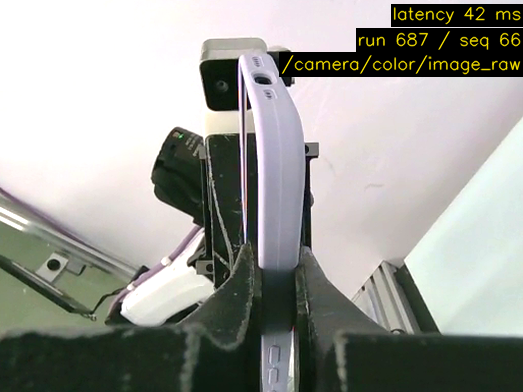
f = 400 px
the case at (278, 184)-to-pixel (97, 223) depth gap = 713 millimetres.
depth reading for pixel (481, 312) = 496 millimetres.
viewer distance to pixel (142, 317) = 484 millimetres.
